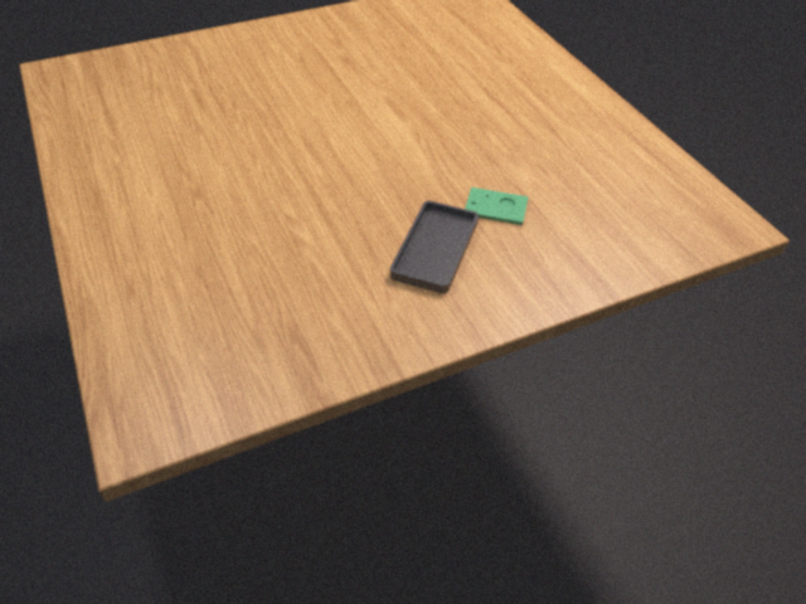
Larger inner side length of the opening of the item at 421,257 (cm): 16.1
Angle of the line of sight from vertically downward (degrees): 42
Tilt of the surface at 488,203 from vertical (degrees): 89
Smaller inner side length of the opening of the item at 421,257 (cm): 8.1
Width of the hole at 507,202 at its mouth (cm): 2.6
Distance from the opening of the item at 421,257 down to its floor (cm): 1.3
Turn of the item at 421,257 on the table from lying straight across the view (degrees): 70
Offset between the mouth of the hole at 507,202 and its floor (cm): 0.5
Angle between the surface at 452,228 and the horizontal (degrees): 0
